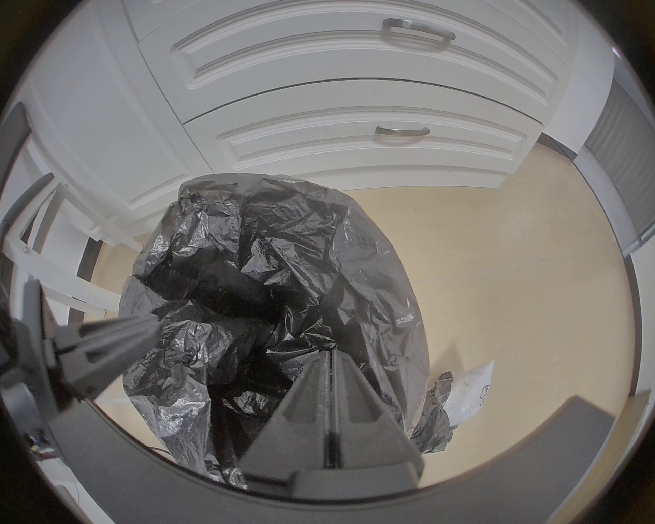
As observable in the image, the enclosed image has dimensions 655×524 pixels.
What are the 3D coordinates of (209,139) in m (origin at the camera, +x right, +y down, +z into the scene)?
(-0.224, -0.232, 0.253)

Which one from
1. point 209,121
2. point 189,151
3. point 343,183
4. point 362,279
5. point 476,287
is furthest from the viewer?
point 343,183

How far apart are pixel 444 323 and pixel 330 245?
1.033 feet

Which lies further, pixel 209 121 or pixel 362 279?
pixel 209 121

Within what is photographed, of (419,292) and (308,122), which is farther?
(419,292)

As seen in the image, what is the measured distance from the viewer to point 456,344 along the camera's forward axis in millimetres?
272

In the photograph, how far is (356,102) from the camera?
0.753ft

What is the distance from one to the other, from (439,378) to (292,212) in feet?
1.143

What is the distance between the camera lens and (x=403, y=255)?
1.168 feet

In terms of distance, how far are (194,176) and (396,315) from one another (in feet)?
1.534

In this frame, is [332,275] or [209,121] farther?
[209,121]

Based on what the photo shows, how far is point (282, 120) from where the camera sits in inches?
9.86

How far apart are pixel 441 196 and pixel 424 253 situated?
0.644 feet

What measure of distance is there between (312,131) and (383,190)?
23.4 centimetres

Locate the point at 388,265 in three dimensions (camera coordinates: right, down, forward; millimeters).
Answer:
(32, 1, 91)

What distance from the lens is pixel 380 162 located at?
34.9 cm

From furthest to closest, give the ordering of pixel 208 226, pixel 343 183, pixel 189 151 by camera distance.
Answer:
pixel 343 183 → pixel 189 151 → pixel 208 226

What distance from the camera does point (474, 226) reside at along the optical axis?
36.6 centimetres

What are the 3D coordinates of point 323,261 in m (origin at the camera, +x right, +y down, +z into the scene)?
(-0.002, 0.000, 0.114)

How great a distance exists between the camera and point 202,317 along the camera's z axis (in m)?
0.125

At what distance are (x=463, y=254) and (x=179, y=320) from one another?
1.600 ft

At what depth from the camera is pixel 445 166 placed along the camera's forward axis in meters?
0.355

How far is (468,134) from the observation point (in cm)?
26.1
